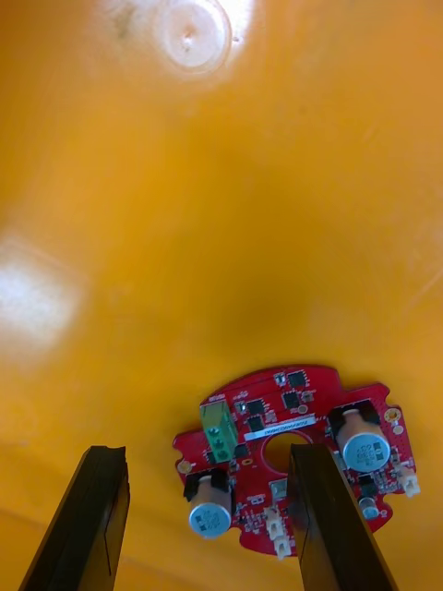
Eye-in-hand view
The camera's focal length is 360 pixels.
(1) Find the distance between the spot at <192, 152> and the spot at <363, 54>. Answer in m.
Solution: 0.053m
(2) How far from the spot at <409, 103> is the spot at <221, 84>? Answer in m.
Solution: 0.053m
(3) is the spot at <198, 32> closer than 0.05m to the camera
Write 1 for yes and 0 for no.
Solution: 0
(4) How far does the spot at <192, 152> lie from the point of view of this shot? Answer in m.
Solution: 0.107m
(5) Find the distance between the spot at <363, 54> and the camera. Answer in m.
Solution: 0.096m
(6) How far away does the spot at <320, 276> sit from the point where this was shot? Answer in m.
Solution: 0.121m
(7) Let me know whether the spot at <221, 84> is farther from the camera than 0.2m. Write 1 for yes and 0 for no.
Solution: 0
